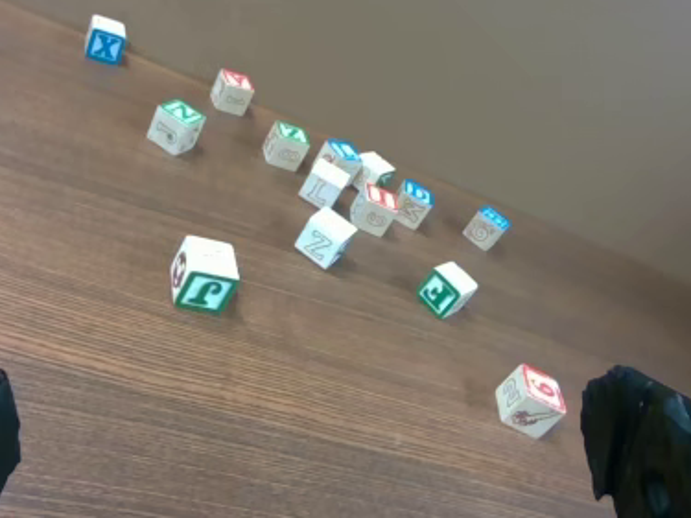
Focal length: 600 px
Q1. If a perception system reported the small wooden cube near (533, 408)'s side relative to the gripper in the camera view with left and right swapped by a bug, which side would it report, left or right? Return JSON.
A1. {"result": "left"}

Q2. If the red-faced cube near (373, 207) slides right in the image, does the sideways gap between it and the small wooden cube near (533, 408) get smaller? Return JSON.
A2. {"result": "yes"}

